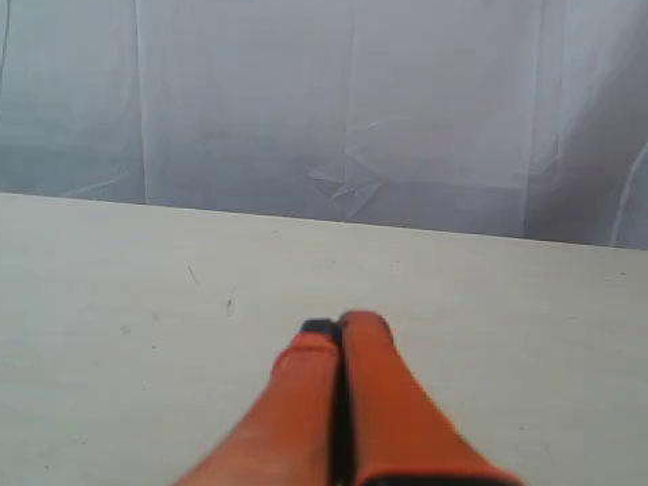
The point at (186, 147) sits 82 centimeters from the camera.
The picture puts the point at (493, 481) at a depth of 7 centimeters.
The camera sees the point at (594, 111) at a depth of 76 centimeters.
